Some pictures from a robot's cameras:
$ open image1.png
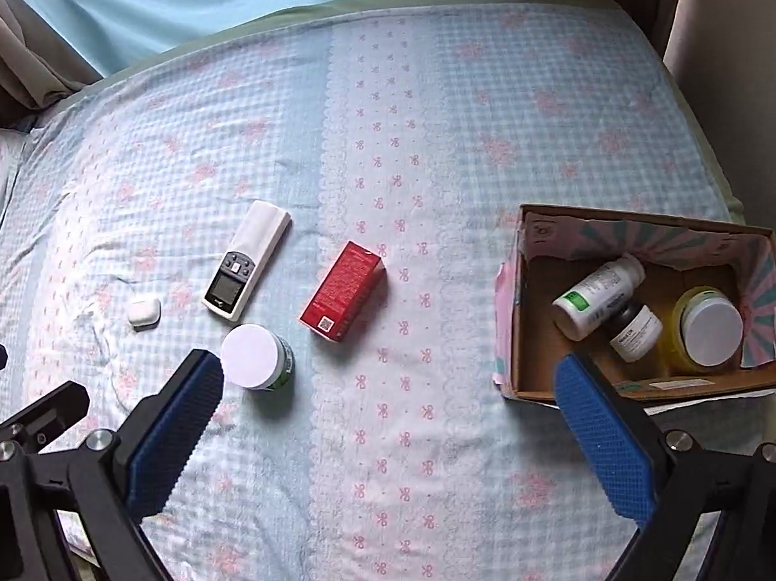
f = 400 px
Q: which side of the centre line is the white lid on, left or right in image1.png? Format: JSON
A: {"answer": "right"}
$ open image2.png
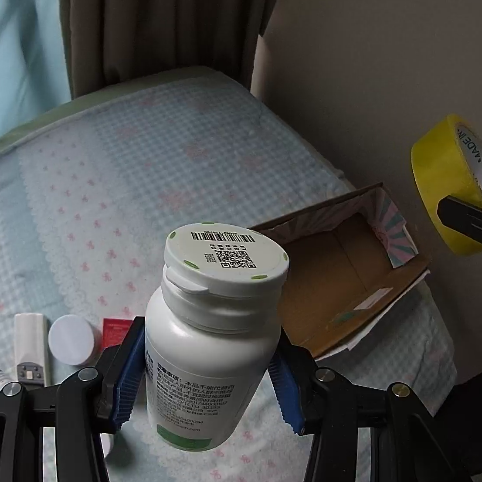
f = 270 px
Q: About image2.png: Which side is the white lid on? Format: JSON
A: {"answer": "left"}
